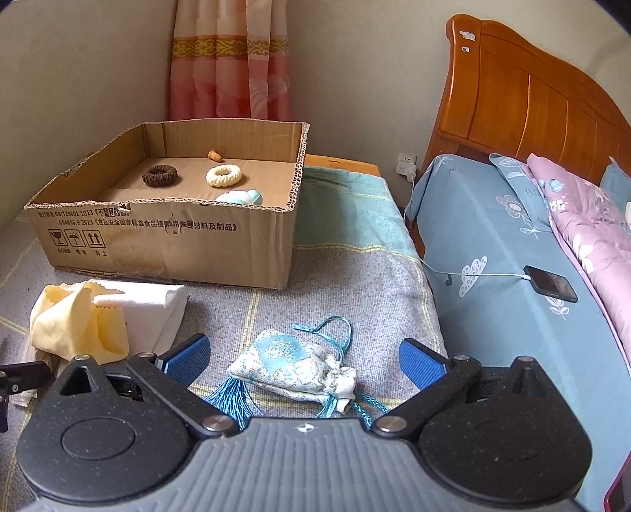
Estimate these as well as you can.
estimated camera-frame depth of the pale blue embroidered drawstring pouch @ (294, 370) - 6.4 in
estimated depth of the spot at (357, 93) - 40.0 in
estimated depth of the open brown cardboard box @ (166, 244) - 7.8 in
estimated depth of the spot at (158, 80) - 24.1 in
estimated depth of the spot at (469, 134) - 35.2 in
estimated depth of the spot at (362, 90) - 39.5 in
